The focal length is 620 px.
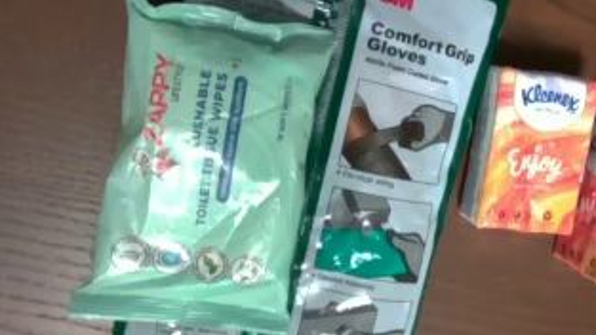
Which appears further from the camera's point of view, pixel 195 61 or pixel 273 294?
pixel 273 294

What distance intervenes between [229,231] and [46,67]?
0.10 meters

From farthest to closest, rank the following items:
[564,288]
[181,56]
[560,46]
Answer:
1. [564,288]
2. [560,46]
3. [181,56]

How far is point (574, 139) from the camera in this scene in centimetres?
26.6

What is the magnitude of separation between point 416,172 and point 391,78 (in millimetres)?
43

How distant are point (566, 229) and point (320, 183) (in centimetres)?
11.9

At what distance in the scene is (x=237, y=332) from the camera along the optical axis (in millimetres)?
278

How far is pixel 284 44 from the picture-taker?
0.811 feet

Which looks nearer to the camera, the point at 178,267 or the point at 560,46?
the point at 178,267

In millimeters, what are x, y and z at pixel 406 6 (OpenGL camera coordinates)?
(47, 69, -262)

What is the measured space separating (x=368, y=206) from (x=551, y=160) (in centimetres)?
8.6

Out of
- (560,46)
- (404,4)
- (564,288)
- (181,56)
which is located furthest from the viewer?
(564,288)

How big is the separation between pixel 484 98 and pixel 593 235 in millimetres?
84

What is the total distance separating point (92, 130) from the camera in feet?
0.89

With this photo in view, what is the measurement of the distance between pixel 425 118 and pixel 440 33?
3.8 centimetres

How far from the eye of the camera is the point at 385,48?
0.863 feet

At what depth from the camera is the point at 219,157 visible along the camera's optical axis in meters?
0.24

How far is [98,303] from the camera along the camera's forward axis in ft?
0.84

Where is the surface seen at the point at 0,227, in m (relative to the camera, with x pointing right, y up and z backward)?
(-0.119, -0.025, -0.274)

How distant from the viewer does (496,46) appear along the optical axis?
0.936 ft

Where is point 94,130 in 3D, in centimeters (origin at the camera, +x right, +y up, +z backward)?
(-8.2, 1.5, -27.1)

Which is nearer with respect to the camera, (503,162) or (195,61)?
(195,61)

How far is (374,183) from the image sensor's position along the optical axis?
27.1 centimetres
